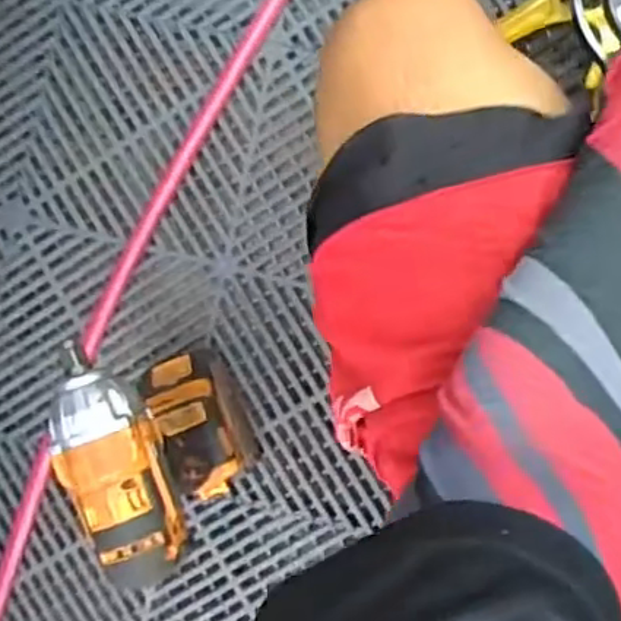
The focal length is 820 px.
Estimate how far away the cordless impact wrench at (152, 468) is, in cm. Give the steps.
Edge pixels: (157, 361), (155, 584)
True size across the view ≈ 16.9 cm
Apparent size = √((157 − 155)² + (584 − 361)²) = 223 px
Distance from the camera = focal length × true size / apparent size = 820 × 16.9 / 223 = 62.1 cm
